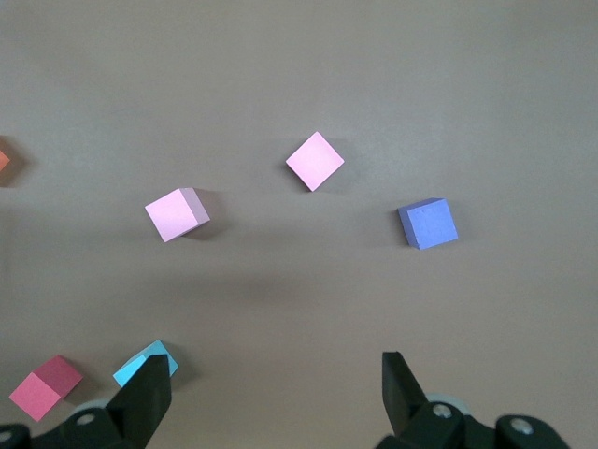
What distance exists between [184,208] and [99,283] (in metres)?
0.23

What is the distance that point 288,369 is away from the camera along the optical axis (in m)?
0.61

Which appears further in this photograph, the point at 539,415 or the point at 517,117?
the point at 539,415

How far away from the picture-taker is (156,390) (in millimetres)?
135

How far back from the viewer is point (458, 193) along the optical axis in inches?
22.24

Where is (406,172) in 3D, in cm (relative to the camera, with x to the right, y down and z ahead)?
(16.5, -8.3, 56.4)

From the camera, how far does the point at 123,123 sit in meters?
0.57

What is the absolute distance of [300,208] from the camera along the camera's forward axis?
577mm

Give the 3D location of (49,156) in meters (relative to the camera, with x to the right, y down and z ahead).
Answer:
(-0.408, -0.112, 0.581)

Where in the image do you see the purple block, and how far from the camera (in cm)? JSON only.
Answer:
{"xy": [429, 223], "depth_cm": 51.5}

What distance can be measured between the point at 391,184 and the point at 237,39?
325 mm

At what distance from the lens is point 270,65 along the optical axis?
0.55 m

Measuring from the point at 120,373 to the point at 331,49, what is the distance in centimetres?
59.4

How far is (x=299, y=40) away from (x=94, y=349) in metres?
0.61

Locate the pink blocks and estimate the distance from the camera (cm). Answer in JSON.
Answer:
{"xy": [177, 215], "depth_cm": 52.1}

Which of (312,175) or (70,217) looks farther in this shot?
(70,217)

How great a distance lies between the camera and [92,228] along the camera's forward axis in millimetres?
593

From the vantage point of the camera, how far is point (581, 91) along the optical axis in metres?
0.54

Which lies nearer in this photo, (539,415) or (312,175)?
(312,175)
